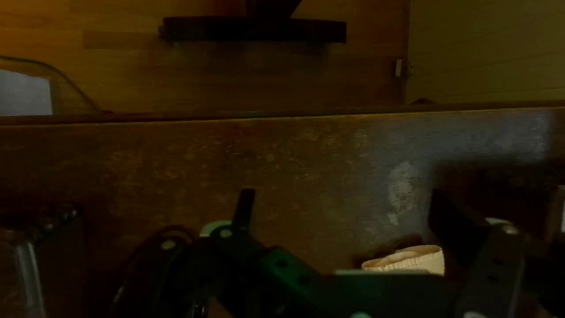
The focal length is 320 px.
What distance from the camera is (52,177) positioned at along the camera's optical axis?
0.393 meters

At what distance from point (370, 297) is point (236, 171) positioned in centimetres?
34.5

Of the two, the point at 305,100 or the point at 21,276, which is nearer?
the point at 21,276

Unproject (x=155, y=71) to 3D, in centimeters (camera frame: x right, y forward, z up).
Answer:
(-49.3, 123.4, 34.1)

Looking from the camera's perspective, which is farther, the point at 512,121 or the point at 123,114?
the point at 512,121

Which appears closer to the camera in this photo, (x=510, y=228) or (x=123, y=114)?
(x=510, y=228)

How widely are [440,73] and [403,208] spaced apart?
911 millimetres

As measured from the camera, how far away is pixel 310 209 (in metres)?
0.431

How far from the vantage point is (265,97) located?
1323mm

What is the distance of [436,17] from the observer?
1194mm

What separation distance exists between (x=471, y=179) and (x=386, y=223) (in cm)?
14.1

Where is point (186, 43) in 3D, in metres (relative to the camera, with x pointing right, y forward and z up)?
(-0.376, 1.240, 0.448)

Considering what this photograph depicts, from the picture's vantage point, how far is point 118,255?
1.346 ft

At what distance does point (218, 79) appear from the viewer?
1.280 m

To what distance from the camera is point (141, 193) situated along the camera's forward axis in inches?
16.16

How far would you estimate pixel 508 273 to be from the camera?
8.7 centimetres

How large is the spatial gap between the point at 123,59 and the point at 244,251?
1.316 meters
